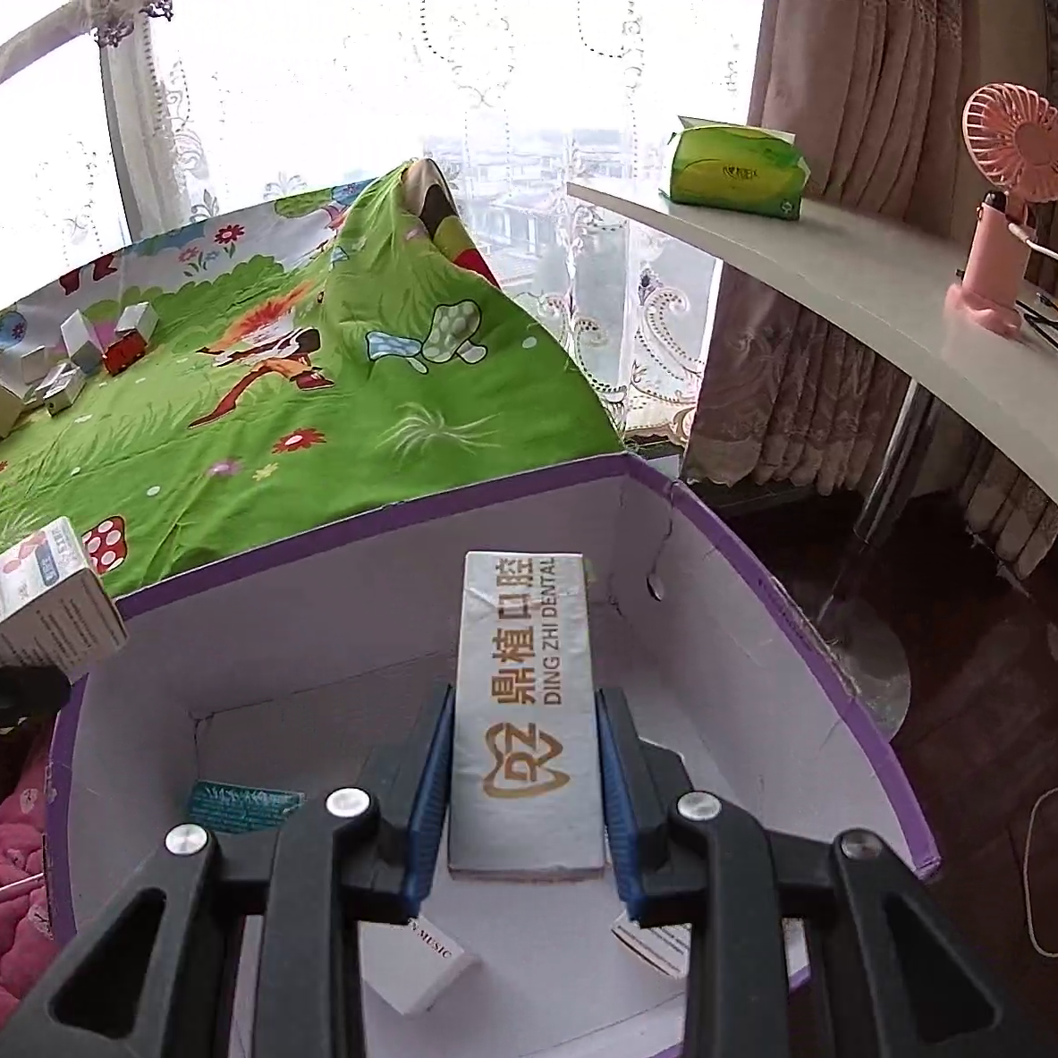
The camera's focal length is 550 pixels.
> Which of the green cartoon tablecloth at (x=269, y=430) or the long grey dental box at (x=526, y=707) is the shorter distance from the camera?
long grey dental box
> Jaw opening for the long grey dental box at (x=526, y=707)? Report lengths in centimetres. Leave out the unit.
2.8
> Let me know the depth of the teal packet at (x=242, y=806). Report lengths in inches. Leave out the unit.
9.2
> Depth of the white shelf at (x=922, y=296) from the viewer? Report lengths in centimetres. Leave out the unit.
27.7
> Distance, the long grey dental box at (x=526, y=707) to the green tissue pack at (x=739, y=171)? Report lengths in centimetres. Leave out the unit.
51.7
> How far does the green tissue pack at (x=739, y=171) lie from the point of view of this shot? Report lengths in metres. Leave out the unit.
0.390
